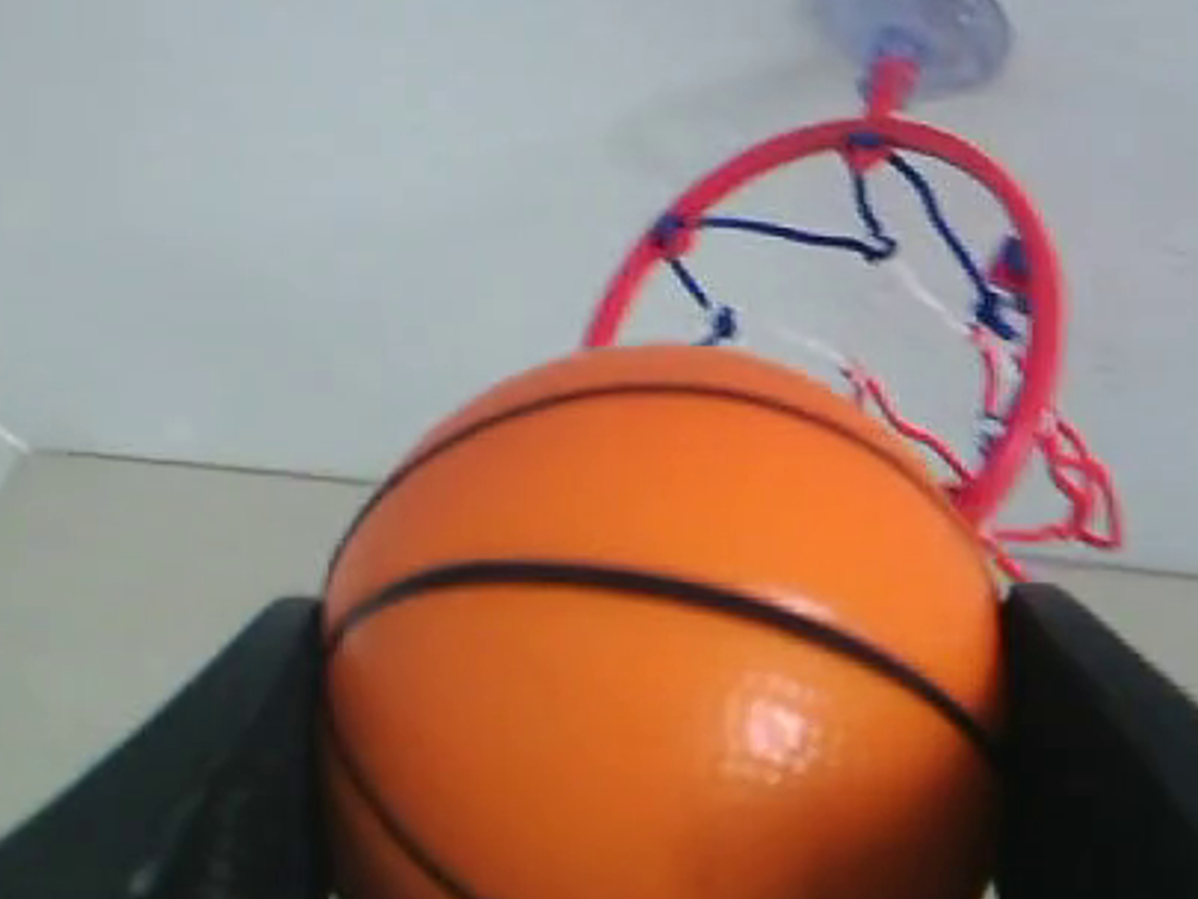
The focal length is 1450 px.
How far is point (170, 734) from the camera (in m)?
0.092
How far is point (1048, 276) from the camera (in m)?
0.257
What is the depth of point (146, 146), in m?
0.484
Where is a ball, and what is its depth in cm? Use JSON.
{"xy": [661, 619], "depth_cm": 9.7}
